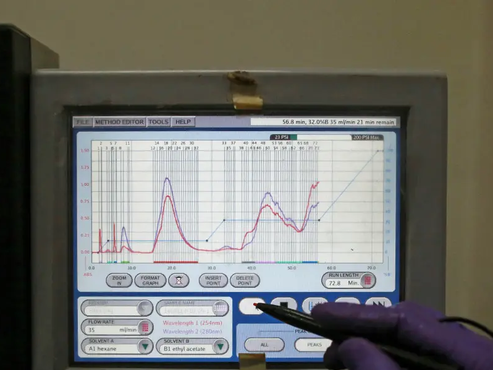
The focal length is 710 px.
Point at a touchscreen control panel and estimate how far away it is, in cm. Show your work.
Pixel: (227, 232)
Opposite edges: (72, 264), (398, 195)
Apparent size = √((398 − 72)² + (264 − 195)²) = 333 px
Physical size ≈ 24.2 cm
Distance from the camera = focal length × physical size / apparent size = 710 × 24.2 / 333 = 51.6 cm
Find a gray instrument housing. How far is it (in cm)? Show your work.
Pixel: (207, 94)
Opposite edges: (34, 295), (445, 125)
Apparent size = √((445 − 34)² + (295 − 125)²) = 445 px
Physical size ≈ 31.9 cm
Distance from the camera = focal length × physical size / apparent size = 710 × 31.9 / 445 = 50.9 cm
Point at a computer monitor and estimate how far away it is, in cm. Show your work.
Pixel: (222, 232)
Opposite edges: (34, 311), (445, 141)
Apparent size = √((445 − 34)² + (311 − 141)²) = 445 px
Physical size ≈ 32.2 cm
Distance from the camera = focal length × physical size / apparent size = 710 × 32.2 / 445 = 51.4 cm
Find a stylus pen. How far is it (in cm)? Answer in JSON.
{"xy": [405, 358], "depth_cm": 47.1}
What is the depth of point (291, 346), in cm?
51.3
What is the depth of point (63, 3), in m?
0.68
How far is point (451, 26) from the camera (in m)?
0.67
